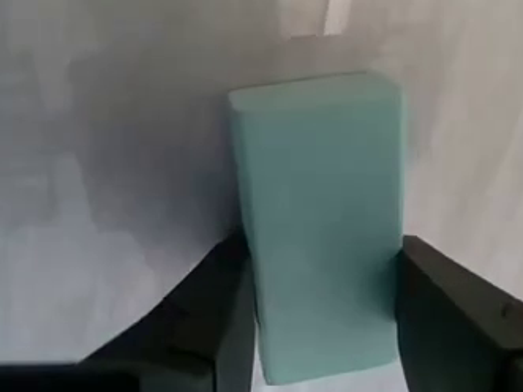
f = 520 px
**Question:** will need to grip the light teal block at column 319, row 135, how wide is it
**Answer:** 1.1in

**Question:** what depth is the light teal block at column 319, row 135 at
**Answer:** 3.3in

